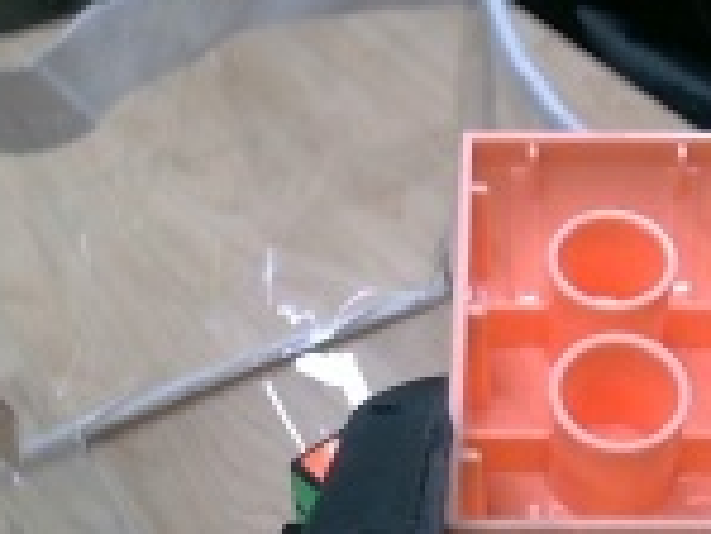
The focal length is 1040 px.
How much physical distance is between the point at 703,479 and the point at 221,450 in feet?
1.03

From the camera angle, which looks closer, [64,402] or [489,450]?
[489,450]

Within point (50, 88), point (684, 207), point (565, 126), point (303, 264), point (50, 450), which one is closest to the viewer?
point (684, 207)

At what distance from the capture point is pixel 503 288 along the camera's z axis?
0.374 feet

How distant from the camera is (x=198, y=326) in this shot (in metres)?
0.44

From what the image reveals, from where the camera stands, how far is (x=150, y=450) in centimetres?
39.1

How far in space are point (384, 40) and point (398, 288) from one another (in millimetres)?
112

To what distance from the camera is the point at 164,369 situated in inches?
16.61

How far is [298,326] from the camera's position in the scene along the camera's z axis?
0.44 metres

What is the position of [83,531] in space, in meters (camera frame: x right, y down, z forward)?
(-0.091, 0.091, 0.364)

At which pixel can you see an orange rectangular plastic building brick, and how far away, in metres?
[617, 374], 0.094 metres

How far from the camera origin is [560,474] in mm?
92

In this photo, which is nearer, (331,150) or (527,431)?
(527,431)

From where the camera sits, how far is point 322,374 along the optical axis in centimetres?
41.8

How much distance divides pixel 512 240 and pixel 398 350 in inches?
12.39

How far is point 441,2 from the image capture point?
1.112 feet

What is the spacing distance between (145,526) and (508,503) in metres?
0.29

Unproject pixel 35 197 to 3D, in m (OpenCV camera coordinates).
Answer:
(-0.086, -0.018, 0.307)
